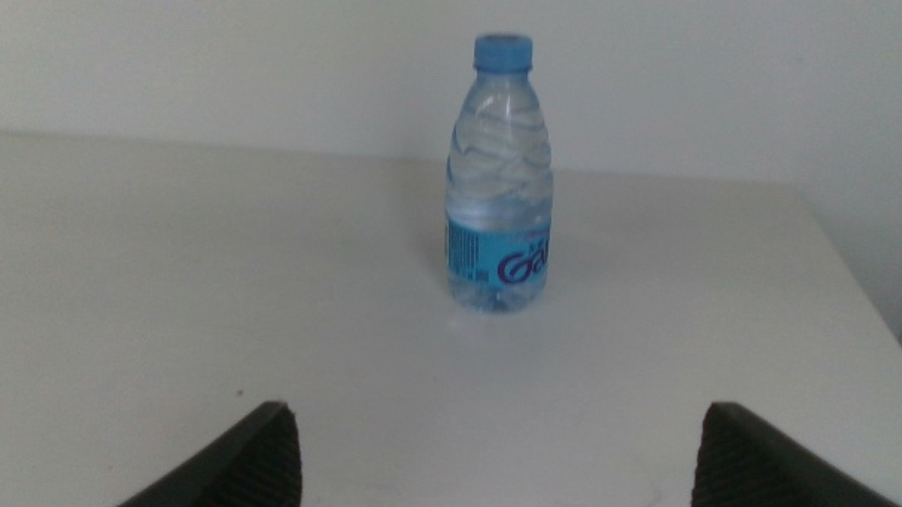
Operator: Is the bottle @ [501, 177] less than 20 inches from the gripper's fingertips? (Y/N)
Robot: Y
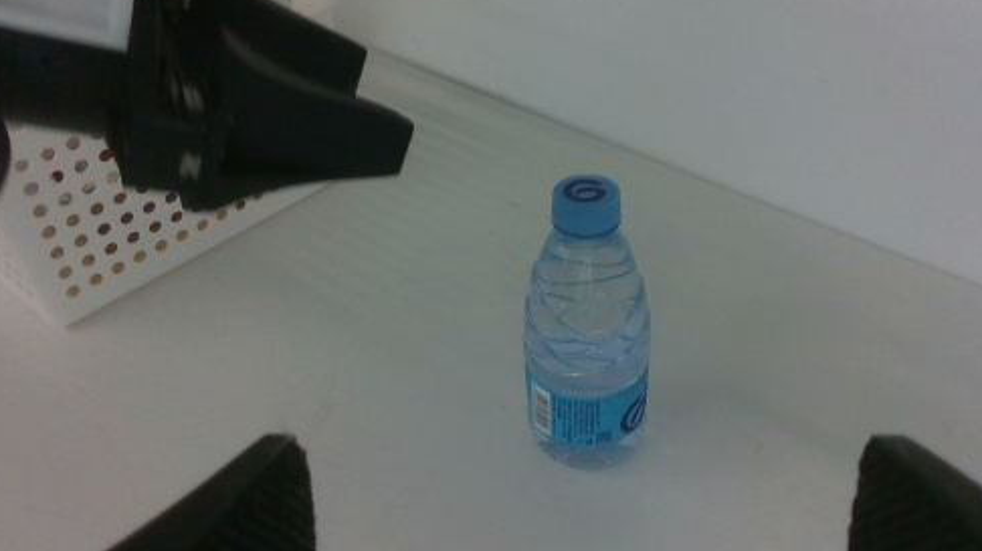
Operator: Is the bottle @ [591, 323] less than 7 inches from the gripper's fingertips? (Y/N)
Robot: N
